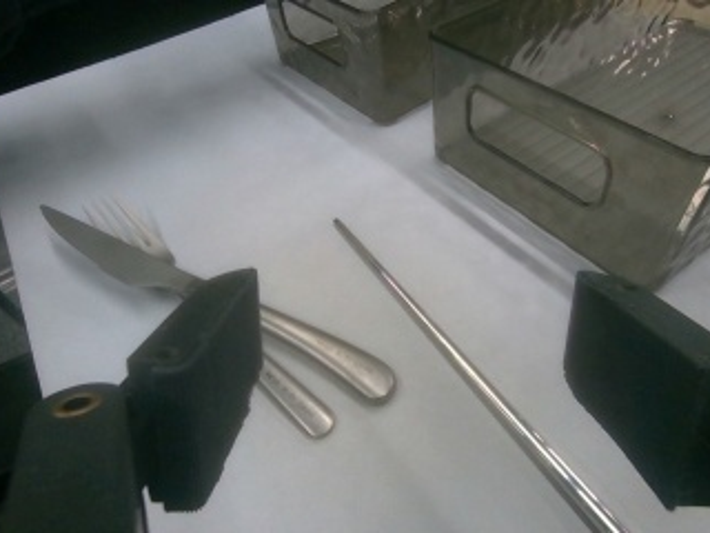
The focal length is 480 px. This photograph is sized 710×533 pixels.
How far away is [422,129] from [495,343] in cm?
16.8

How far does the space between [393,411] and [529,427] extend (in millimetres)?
53

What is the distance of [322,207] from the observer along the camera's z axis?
282mm

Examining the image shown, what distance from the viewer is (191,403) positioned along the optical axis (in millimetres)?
68

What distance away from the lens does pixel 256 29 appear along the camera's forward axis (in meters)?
0.461

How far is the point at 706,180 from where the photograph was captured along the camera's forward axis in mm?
164

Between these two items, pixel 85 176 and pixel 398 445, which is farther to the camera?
pixel 85 176

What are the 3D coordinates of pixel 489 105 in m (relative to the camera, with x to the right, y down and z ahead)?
(0.066, -0.079, 0.234)

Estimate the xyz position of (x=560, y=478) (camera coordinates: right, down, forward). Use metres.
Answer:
(0.074, 0.076, 0.170)

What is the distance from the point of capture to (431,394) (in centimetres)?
19.8

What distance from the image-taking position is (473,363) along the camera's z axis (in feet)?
0.671

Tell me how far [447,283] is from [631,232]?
0.272 ft

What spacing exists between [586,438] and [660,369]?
4.85 inches

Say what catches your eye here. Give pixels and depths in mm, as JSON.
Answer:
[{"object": "rod", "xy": [467, 376], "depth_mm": 200}]

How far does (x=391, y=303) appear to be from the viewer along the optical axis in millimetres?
231

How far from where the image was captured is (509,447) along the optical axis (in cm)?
17.9

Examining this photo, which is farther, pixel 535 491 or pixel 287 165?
pixel 287 165

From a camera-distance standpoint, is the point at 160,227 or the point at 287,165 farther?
the point at 287,165
